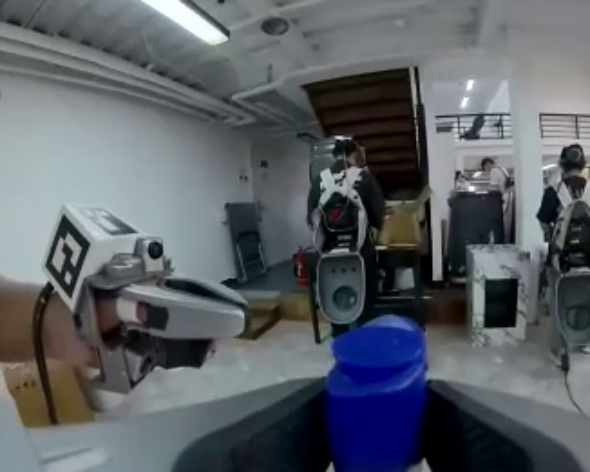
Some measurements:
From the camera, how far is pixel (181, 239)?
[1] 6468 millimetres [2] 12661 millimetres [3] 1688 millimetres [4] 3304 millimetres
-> 4
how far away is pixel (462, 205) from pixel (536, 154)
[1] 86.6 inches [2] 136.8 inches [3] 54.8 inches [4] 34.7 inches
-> 4
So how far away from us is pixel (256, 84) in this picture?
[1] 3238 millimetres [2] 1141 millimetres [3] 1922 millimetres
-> 1
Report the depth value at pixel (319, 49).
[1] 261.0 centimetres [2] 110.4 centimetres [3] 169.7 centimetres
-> 1
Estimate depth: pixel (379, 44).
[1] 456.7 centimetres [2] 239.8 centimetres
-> 2
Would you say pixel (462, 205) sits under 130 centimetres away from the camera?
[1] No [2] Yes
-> 1
